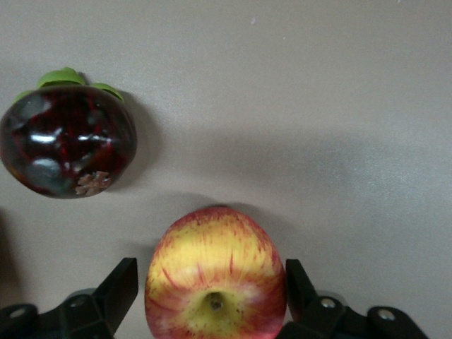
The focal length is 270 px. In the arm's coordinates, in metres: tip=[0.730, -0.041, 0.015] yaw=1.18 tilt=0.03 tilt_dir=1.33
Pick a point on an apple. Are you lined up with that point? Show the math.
Apple: at (215, 282)
Where the gripper would land: (211, 276)
Gap right in the image ~ 0.004 m
Gap up in the image ~ 0.020 m (measured in the arm's xy plane; from this camera angle, the point appears below the landing spot)
Image right, in the arm's axes = (cos(yaw), sin(yaw)) = (cos(1.18), sin(1.18)) = (0.381, 0.925)
Image up, in the arm's axes = (-sin(yaw), cos(yaw)) = (-0.925, 0.381)
Move = gap right * image right + gap up * image up = 0.004 * (0.381, 0.925) + 0.020 * (-0.925, 0.381) = (-0.017, 0.011) m
Goal = tip + move = (0.730, -0.041) + (-0.017, 0.011) = (0.713, -0.030) m
Distance to move = sqrt((-0.017)**2 + 0.011**2) = 0.02025 m
Lined up (within 0.02 m)? 0.02025 >= 0.02, so no
